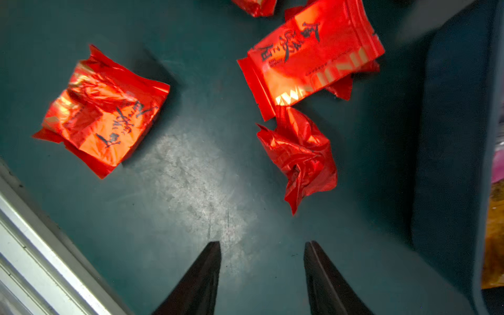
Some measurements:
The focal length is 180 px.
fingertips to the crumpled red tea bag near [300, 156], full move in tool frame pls 3.5 centimeters right; 2.7 centimeters up; 5.8 centimeters forward
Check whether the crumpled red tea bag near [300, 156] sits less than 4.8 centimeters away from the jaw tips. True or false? False
